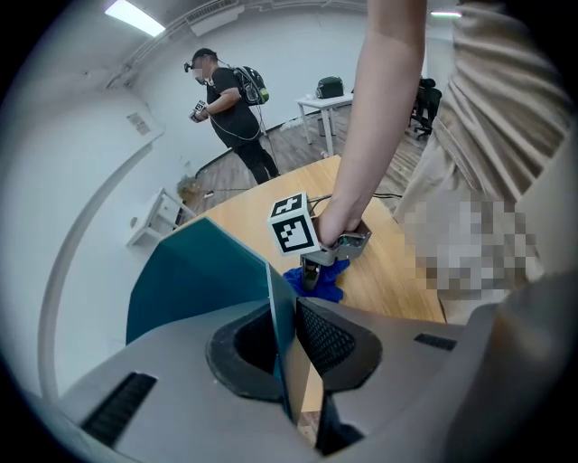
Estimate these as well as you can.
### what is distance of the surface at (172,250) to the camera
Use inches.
roughly 5.9 in

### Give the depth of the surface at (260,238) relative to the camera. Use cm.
roughly 48.2 cm

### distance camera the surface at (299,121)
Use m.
roughly 3.068 m

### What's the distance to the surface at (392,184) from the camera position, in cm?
roughly 134.2 cm

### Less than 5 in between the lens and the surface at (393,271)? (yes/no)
no

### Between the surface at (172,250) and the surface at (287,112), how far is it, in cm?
roughly 430.9 cm

